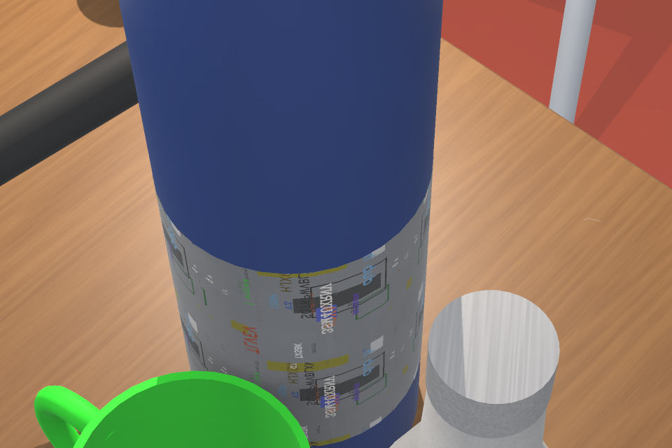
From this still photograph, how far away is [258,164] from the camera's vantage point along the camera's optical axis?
0.40 meters

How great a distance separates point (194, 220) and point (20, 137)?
0.12 meters

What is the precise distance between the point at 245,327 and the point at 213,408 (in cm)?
5.6

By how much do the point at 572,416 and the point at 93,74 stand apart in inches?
8.95

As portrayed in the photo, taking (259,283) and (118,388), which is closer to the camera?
(259,283)

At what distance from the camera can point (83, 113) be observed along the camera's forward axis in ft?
1.76

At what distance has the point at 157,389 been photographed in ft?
1.66

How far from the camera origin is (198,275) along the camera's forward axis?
467 millimetres

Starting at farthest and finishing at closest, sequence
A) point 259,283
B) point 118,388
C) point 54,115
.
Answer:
point 118,388 → point 54,115 → point 259,283

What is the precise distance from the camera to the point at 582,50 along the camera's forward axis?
145.7cm

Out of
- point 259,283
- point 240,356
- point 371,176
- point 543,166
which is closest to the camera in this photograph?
point 371,176

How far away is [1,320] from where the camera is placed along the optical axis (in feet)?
2.03

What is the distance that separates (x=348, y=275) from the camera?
1.485 ft

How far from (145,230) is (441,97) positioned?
0.15 meters

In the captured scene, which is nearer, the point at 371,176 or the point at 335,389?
the point at 371,176

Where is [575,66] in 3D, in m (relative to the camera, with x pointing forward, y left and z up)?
(1.475, -0.235, 0.154)

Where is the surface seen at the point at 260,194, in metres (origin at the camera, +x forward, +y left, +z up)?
(0.413, 0.021, 0.008)

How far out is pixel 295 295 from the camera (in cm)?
45.6

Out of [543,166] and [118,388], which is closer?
[118,388]

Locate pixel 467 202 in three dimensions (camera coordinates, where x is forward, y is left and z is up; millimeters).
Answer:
(649, -57, 9)

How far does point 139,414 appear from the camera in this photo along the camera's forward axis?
1.683 ft

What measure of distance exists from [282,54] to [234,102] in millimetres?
18

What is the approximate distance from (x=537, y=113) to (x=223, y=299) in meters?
0.25
